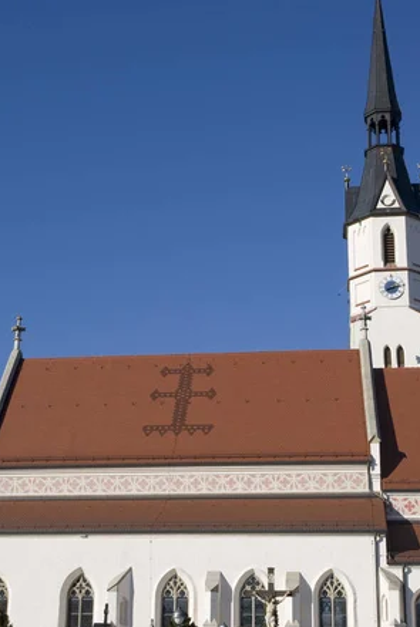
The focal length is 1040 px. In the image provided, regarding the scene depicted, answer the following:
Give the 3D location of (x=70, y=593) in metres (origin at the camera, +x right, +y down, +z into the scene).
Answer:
(-4.95, 9.95, 36.69)

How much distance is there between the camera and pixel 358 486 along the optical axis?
37.8 m

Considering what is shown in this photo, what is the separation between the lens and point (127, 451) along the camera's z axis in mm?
39754

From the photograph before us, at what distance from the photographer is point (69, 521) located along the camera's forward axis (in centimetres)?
3746

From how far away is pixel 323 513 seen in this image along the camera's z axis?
36.4 meters

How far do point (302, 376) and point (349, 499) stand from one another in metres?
6.53

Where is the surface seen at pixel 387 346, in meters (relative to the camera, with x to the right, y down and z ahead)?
(8.69, 1.60, 50.48)

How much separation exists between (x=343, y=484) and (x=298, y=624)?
580 cm

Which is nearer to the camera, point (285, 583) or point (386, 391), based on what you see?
point (285, 583)

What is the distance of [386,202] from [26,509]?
25277mm

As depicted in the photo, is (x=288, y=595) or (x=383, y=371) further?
(x=383, y=371)

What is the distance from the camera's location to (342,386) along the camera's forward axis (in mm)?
41371

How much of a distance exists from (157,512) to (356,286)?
20.0 m

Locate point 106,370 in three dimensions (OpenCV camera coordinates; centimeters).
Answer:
(-440, 241, 4382)

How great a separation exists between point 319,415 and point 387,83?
2421cm

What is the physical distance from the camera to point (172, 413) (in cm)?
4132

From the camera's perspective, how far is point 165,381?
42.8 metres

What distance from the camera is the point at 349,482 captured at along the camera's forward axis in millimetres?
37869

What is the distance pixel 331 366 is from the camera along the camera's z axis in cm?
4241

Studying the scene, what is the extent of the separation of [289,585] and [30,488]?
1106cm
